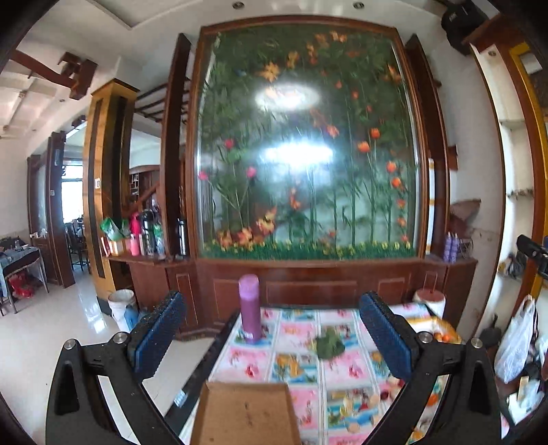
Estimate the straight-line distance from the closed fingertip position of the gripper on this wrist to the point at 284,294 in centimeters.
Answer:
141.5

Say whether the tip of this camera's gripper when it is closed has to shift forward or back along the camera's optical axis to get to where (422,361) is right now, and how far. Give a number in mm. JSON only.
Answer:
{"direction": "back", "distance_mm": 82}

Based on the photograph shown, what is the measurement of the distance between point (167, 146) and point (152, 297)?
1.222 meters

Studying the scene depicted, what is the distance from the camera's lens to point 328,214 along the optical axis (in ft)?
4.807

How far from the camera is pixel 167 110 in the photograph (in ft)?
4.381

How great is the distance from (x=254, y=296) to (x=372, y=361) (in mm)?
413

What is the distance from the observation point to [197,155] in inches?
57.35

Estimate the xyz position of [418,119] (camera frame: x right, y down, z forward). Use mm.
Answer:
(1138, -874, 1191)

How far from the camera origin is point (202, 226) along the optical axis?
5.122ft

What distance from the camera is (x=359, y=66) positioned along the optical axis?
1199 mm

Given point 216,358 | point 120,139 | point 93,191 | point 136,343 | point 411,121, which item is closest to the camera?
point 136,343

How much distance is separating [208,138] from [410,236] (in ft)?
5.669

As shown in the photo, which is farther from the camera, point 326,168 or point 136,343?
point 326,168

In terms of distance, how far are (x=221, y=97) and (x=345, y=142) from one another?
3.283 feet

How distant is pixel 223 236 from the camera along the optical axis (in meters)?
1.549

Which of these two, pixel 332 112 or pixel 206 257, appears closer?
pixel 332 112

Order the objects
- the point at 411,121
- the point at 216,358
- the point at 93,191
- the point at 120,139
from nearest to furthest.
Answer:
the point at 216,358 → the point at 411,121 → the point at 93,191 → the point at 120,139

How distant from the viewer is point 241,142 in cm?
140.5

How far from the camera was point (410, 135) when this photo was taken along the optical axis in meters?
1.274

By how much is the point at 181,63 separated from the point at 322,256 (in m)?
2.084

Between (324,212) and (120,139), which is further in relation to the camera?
(120,139)

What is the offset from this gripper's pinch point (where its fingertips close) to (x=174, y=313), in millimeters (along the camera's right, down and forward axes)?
(-50, 8, -37)

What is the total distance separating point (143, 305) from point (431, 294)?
2343mm

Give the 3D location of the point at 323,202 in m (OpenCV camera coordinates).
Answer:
(0.358, -0.195, 1.449)

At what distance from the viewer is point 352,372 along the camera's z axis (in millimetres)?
452

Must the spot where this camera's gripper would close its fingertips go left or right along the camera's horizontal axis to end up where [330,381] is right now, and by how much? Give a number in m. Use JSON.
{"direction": "right", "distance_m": 0.151}

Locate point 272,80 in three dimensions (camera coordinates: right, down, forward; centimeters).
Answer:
(-0.5, -112.7, 129.8)
